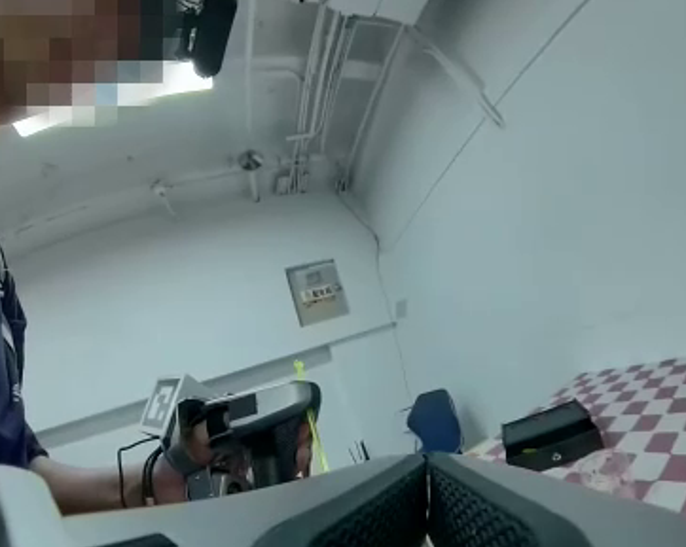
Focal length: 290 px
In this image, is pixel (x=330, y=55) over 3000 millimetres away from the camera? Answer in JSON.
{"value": false}
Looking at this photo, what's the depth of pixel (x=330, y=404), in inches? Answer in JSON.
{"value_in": 92.8}
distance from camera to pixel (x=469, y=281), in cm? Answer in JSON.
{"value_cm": 166.1}
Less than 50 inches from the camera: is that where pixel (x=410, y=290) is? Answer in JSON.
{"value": false}
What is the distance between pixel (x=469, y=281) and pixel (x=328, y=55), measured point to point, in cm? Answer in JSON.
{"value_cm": 177.9}
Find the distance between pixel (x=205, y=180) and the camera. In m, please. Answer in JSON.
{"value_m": 2.666}
